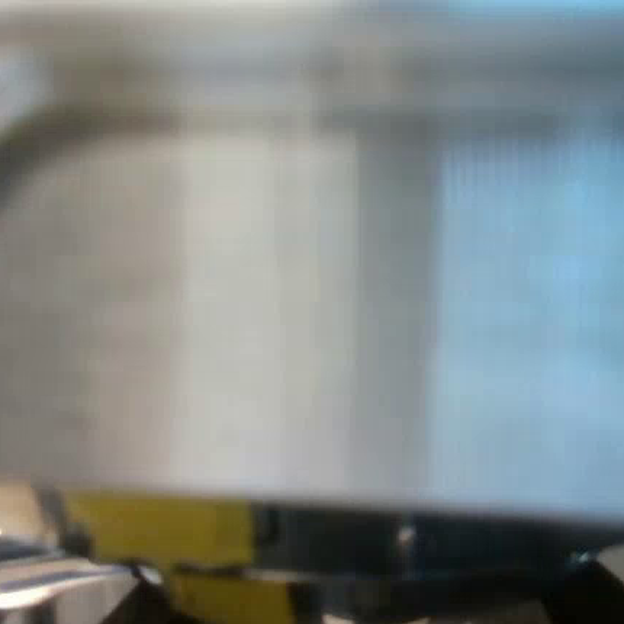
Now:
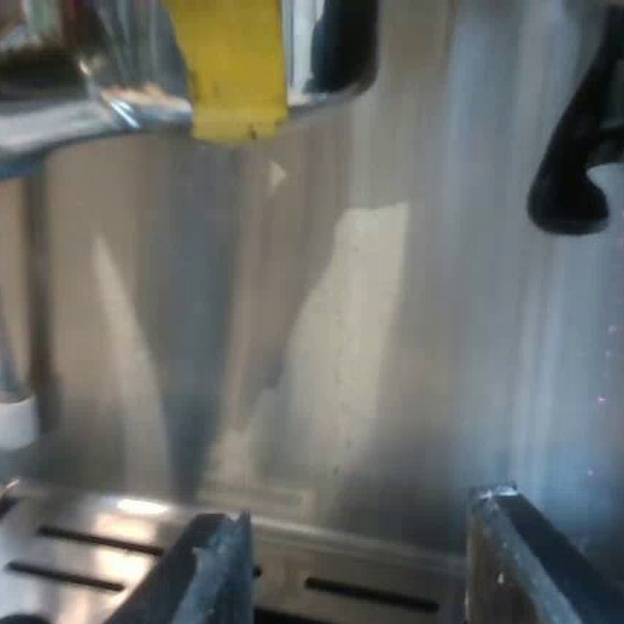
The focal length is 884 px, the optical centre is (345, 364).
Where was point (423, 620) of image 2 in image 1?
out of view
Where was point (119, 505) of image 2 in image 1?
out of view
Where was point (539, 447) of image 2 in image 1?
out of view
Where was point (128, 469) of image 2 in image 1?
out of view
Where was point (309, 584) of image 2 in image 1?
out of view
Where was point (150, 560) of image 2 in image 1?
out of view
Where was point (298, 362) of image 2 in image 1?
out of view
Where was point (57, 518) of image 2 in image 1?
out of view
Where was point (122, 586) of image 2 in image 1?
out of view
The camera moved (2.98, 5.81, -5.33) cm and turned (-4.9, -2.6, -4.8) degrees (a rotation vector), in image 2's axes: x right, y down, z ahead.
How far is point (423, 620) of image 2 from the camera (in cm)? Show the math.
In image 1: out of view, so can't triangulate
Depth ≈ 22.9 cm
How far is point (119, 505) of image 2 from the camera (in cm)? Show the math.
In image 1: out of view, so can't triangulate
Depth ≈ 26.5 cm
